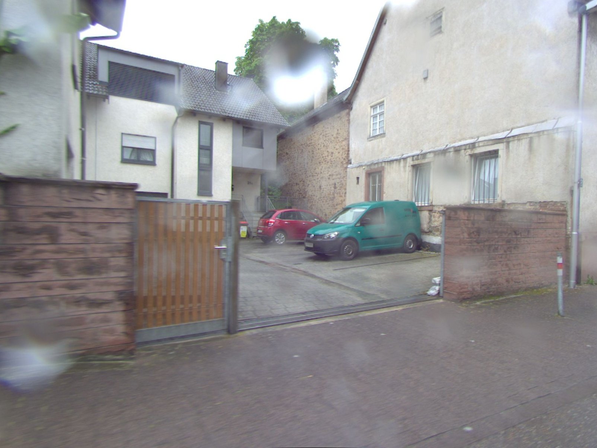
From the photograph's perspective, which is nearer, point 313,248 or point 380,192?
point 313,248

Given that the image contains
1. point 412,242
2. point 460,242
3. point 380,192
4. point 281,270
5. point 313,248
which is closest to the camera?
point 460,242

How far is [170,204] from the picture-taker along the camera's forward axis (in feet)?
59.8

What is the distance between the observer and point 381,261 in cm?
1036

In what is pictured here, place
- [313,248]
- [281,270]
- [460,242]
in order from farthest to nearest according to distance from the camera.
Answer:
[313,248]
[281,270]
[460,242]

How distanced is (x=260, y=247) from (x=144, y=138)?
8.31 meters

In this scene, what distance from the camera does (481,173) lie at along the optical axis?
36.5ft

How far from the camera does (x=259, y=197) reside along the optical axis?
2482 cm

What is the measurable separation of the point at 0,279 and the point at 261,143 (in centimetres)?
1711

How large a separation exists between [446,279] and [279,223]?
9792mm

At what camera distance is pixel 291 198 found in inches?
940

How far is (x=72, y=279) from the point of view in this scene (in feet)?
11.5

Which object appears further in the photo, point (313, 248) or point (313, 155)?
point (313, 155)

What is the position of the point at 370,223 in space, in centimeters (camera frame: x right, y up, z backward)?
(232, 1, -1165)

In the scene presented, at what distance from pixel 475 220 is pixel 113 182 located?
15.7 meters

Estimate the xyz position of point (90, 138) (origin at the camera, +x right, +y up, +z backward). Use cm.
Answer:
(-908, 359, -1669)

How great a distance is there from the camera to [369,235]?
1155cm

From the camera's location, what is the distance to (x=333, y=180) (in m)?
18.9

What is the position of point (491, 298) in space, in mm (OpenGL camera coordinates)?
(3626, -1342, -6687)

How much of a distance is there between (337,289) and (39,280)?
5008 millimetres

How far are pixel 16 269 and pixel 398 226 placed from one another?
10645 millimetres

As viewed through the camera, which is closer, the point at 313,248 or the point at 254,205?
the point at 313,248

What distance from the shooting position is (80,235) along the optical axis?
3522 millimetres
